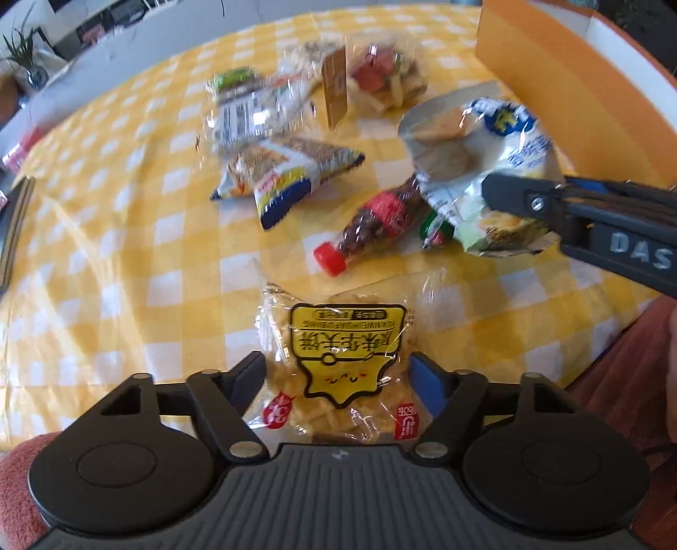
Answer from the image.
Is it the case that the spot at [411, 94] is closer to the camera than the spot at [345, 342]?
no
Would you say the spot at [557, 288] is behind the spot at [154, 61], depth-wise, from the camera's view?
no
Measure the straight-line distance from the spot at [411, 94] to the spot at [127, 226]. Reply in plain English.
distance from the spot at [411, 94] to the spot at [127, 226] is roughly 28.2 cm
